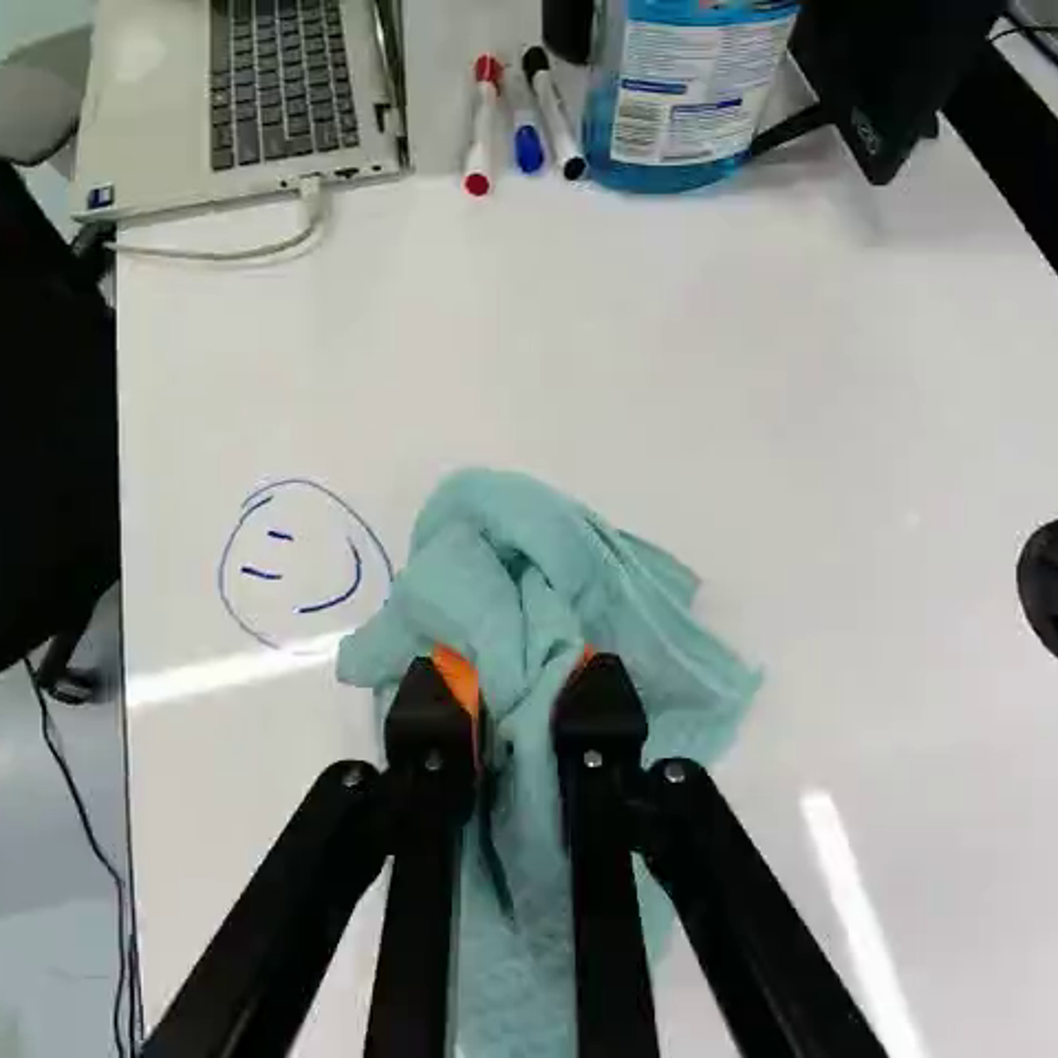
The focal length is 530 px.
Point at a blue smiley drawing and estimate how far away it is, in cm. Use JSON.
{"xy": [309, 569], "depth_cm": 27.6}
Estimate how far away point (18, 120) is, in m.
0.437
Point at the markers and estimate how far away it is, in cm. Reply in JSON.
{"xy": [523, 122], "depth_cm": 36.2}
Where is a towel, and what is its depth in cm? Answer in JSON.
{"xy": [563, 541], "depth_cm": 15.6}
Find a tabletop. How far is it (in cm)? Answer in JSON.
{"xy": [783, 375], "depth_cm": 31.0}
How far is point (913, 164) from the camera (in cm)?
36.1
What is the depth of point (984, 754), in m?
0.246
